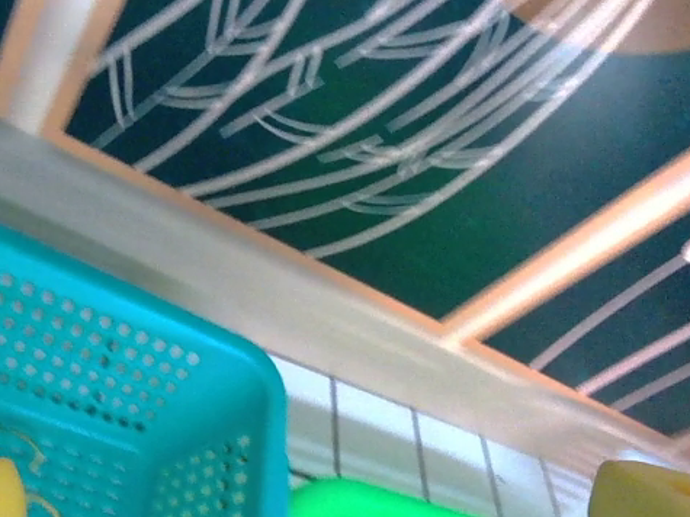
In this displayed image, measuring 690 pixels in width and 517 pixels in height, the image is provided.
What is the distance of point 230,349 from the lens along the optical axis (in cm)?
31.6

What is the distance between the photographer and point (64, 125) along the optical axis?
12.43 inches

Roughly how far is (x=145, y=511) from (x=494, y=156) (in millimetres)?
296

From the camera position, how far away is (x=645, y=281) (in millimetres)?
443

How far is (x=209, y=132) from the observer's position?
1.072 ft

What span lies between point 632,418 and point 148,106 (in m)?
0.549

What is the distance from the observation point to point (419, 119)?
330 mm

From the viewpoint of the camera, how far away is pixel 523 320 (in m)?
0.469

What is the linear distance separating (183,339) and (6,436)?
0.117 m

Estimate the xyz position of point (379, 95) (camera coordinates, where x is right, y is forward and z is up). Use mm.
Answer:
(18, 317, 88)

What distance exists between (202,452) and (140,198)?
0.161 metres

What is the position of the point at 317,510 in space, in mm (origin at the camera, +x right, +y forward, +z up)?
(-15, 304, -136)

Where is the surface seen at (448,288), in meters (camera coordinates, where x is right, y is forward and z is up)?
(0.076, 0.436, -0.022)

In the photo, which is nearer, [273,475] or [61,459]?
[273,475]

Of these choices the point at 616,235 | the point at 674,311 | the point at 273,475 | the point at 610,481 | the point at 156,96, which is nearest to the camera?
the point at 610,481

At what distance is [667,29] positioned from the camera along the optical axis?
30.2cm

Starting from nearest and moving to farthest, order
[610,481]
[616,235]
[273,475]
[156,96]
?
[610,481] → [273,475] → [156,96] → [616,235]

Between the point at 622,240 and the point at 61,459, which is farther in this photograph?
the point at 622,240

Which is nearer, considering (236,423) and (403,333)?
(236,423)

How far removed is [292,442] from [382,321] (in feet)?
0.387

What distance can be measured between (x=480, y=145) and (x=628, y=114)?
0.267ft

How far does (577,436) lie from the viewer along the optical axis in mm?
616

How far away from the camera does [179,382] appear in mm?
325
